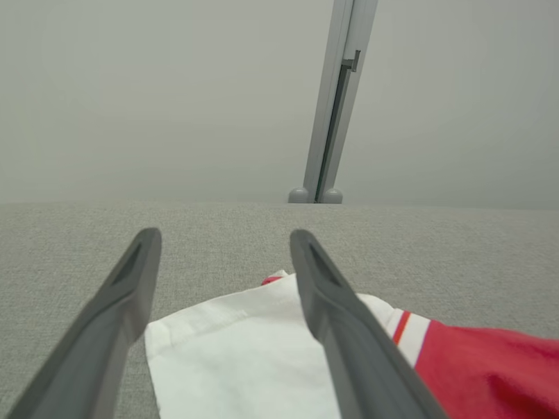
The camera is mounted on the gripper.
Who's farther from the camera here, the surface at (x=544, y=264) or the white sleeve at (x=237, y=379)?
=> The surface at (x=544, y=264)
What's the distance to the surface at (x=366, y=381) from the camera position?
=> 2.5 inches
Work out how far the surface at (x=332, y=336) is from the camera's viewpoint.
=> 3.0 inches
